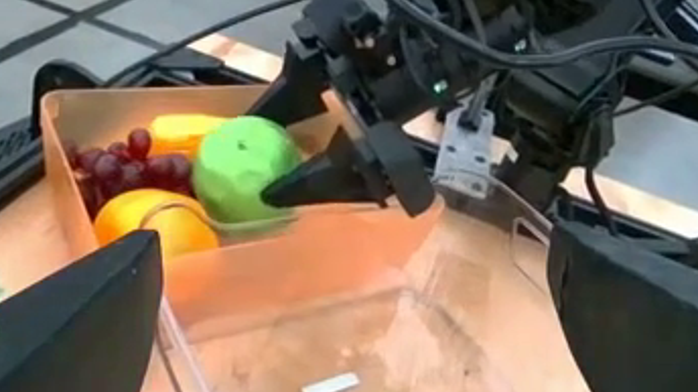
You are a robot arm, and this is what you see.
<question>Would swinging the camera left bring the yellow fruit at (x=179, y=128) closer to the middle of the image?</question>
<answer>Yes.</answer>
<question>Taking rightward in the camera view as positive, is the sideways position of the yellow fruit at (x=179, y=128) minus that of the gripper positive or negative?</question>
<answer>Negative.</answer>
